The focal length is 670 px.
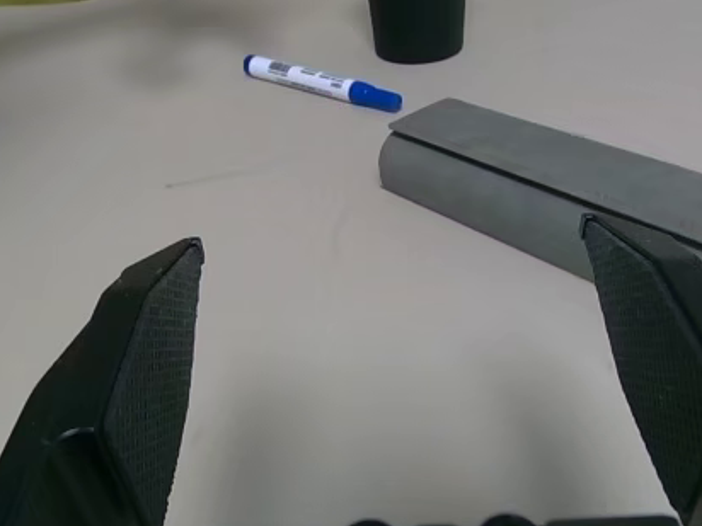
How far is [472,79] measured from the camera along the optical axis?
373 millimetres

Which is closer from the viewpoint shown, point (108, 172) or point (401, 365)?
point (401, 365)

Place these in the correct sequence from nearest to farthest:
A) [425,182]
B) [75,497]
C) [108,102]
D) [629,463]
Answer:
1. [75,497]
2. [629,463]
3. [425,182]
4. [108,102]

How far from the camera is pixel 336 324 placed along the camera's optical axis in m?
0.230

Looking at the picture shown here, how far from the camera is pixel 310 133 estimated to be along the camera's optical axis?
0.343m

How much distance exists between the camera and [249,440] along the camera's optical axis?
0.635ft

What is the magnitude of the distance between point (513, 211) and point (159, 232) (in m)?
0.143

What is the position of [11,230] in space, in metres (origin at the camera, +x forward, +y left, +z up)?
(0.283, 0.145, 0.014)

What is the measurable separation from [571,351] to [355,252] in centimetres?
8.8

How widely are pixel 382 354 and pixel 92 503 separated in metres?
0.138

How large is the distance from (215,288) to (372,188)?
0.090 m

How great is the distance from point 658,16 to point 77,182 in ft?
1.242

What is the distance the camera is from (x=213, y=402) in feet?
0.671

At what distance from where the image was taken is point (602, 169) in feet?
0.749

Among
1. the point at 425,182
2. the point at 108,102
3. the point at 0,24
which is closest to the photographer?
the point at 425,182

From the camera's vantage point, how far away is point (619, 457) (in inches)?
7.32

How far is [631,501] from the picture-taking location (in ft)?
0.573

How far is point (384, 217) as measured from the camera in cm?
27.9

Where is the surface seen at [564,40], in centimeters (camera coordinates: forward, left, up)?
(41.0, -13.4, 14.0)

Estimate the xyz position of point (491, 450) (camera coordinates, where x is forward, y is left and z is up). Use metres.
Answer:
(0.189, -0.039, -0.051)

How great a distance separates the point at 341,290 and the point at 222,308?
4.3cm

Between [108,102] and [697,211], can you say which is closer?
[697,211]

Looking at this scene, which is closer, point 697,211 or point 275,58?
point 697,211
